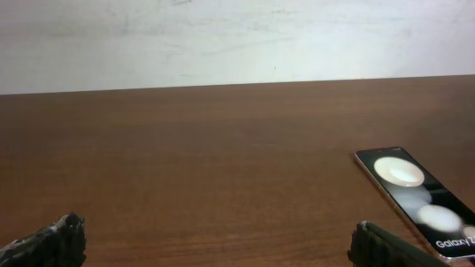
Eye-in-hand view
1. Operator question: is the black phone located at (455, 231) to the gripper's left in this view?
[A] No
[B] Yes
A
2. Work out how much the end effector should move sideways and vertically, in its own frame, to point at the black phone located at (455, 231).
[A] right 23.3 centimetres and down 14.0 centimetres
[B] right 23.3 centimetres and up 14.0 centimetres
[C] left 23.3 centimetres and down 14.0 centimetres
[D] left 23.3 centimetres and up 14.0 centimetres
A
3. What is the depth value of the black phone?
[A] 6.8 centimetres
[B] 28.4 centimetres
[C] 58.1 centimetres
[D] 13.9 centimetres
B
